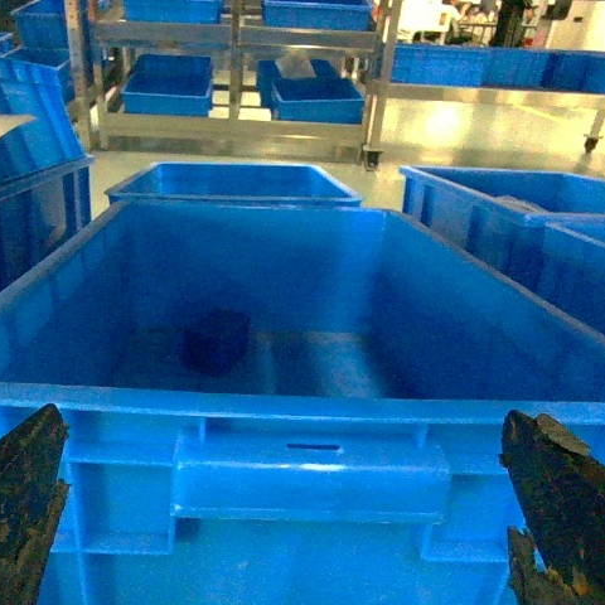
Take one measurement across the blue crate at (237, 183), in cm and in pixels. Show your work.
Actual span ≈ 31.3 cm
Endpoints: (123, 182), (343, 185)
Apparent span = √((343 − 123)² + (185 − 182)²) = 220 px
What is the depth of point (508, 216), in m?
0.59
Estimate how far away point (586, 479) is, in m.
0.08
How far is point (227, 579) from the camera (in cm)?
22.6
